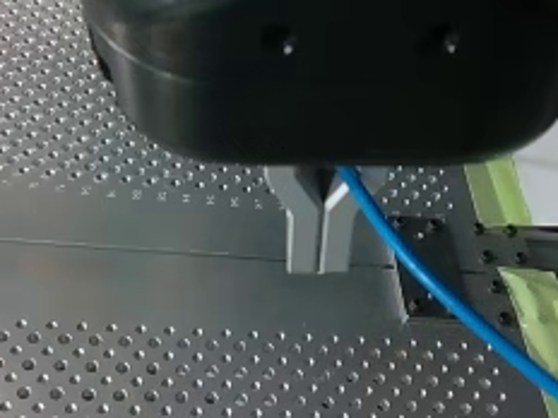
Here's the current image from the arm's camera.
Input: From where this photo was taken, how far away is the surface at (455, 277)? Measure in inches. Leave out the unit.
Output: 23
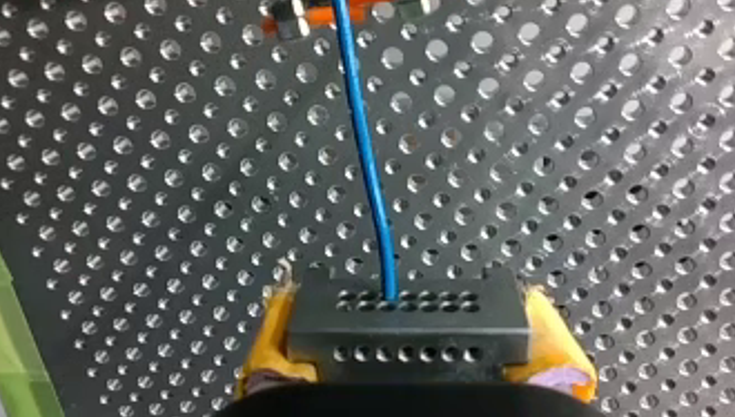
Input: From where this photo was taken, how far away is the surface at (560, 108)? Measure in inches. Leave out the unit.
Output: 12
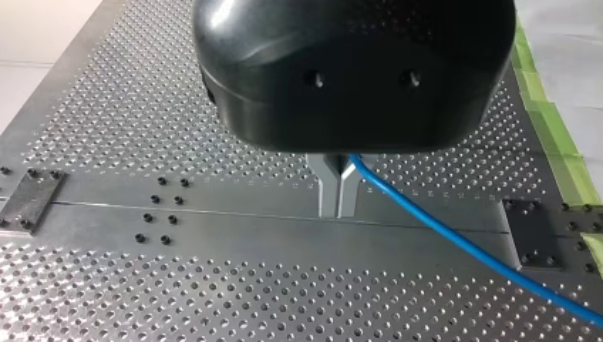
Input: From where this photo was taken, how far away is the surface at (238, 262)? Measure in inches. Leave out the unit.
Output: 20
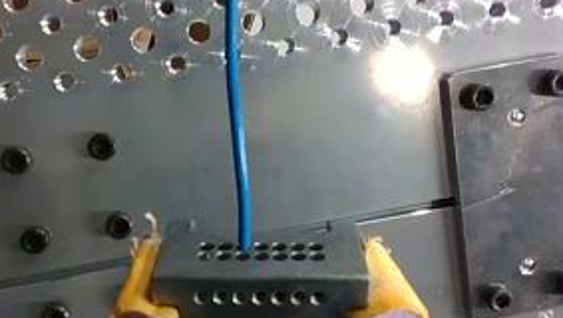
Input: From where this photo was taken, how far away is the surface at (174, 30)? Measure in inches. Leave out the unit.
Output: 8
